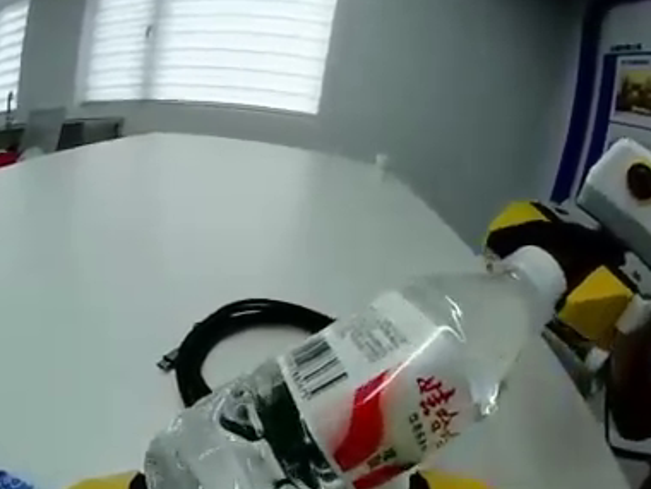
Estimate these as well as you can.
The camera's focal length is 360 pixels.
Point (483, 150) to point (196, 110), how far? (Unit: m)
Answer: 1.763 m
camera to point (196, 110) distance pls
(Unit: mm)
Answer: 2079 mm
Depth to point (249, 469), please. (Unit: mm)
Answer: 84 mm
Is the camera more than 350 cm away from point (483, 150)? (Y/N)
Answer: N
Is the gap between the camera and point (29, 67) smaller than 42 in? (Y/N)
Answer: N
